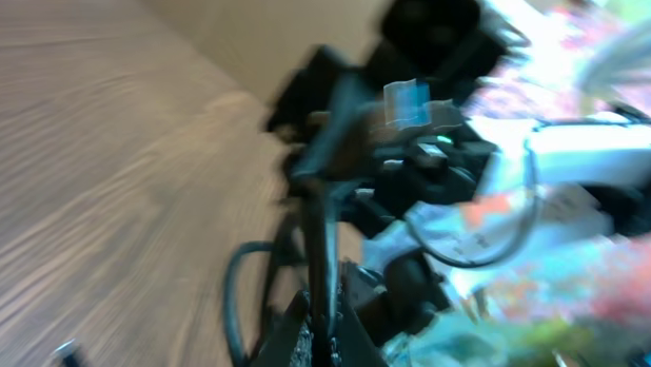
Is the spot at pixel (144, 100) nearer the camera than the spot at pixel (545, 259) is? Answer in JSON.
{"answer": true}

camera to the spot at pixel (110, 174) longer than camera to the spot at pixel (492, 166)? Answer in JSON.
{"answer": true}

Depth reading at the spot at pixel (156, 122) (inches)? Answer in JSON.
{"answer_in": 21.2}

